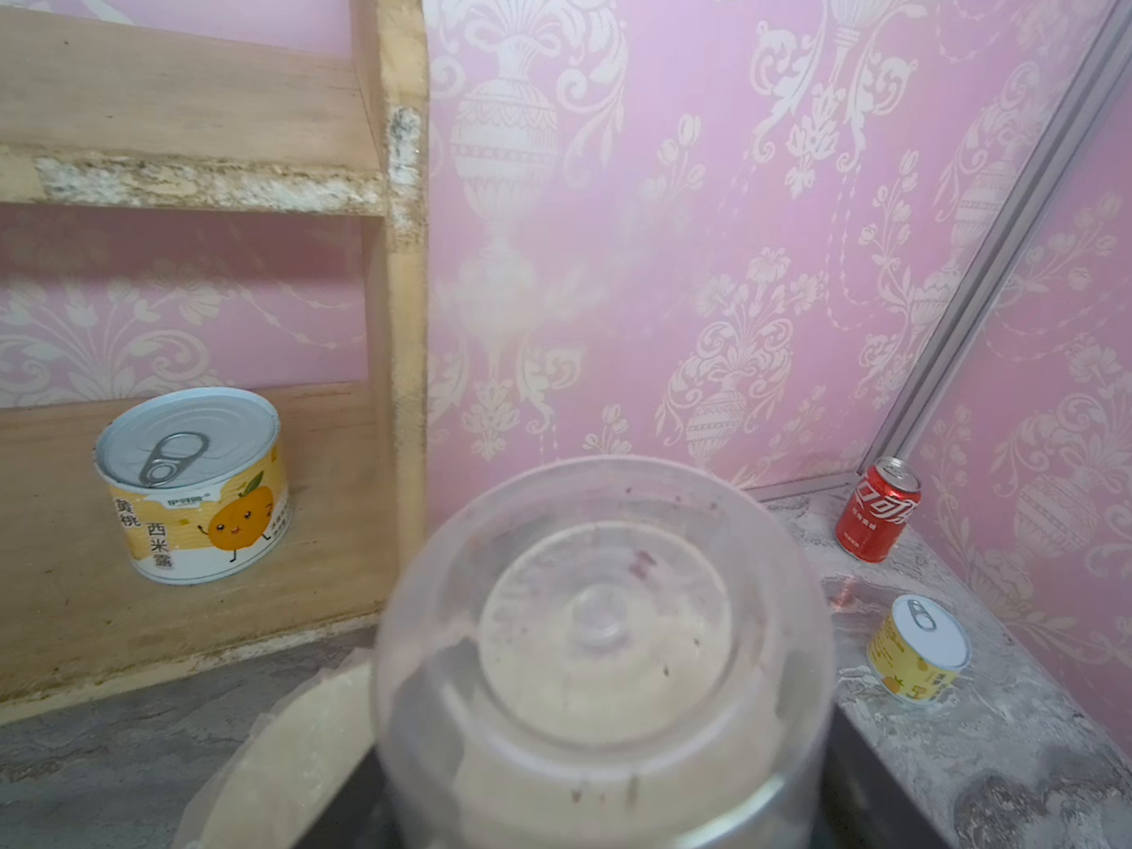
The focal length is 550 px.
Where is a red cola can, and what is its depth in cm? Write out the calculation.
Position in the image: (884, 501)
Opposite edges: (853, 554), (905, 463)
Size in the image = sqrt((905 - 853)^2 + (554 - 463)^2) = 105 px
Physical size ≈ 12.2 cm
Depth = focal length * physical size / size in the image = 550 * 12.2 / 105 = 63.9 cm
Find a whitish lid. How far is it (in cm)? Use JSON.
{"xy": [190, 436], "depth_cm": 27.6}
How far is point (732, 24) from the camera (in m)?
0.427
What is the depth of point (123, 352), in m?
0.389
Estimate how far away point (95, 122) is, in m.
0.166
